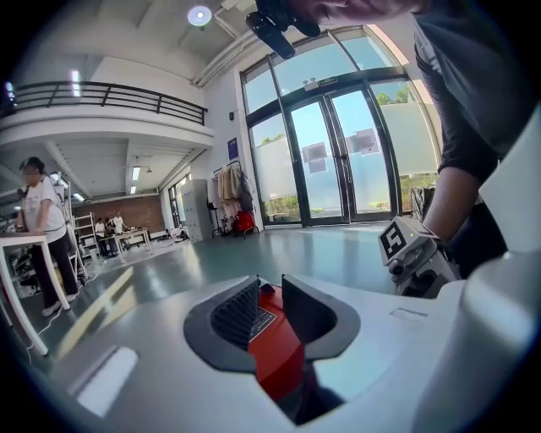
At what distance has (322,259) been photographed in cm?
113.2

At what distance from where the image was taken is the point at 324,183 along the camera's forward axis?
211.9 cm

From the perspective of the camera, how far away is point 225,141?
2.70 metres

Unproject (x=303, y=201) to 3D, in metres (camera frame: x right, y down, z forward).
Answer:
(0.611, -0.244, 2.338)

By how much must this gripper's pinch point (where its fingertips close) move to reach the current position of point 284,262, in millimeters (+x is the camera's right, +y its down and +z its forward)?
(132, 425, 1113)

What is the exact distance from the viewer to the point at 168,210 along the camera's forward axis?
5.66 metres

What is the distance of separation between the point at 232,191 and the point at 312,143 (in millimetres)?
1696

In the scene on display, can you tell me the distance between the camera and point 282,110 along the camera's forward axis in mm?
2107

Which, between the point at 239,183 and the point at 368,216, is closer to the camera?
the point at 368,216

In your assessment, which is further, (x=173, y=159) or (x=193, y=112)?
(x=173, y=159)

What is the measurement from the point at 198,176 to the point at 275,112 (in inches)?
109.09

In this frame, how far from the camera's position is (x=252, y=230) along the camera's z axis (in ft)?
8.84

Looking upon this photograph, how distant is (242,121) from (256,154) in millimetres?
850

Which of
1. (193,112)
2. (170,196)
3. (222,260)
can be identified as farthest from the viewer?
(170,196)

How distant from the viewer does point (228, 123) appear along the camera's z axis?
2.56m

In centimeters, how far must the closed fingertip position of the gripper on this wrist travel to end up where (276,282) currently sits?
93.3

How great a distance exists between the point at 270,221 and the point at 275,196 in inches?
22.27

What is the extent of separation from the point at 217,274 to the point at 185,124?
315.3cm

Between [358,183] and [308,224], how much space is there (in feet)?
3.77

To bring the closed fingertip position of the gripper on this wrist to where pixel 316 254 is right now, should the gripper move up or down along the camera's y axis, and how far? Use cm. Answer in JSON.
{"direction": "down", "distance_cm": 35.8}

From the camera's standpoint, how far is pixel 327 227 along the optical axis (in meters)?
2.08

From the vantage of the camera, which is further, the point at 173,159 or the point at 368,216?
the point at 173,159

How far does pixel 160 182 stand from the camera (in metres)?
5.03

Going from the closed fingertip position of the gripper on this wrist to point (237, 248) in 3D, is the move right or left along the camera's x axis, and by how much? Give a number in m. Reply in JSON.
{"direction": "left", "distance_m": 0.511}

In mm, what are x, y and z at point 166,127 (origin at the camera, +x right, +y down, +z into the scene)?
(-2165, -1820, 1894)

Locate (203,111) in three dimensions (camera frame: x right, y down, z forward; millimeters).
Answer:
(-1905, -2946, 2788)

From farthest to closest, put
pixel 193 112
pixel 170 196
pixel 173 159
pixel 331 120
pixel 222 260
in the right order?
pixel 170 196, pixel 173 159, pixel 193 112, pixel 331 120, pixel 222 260
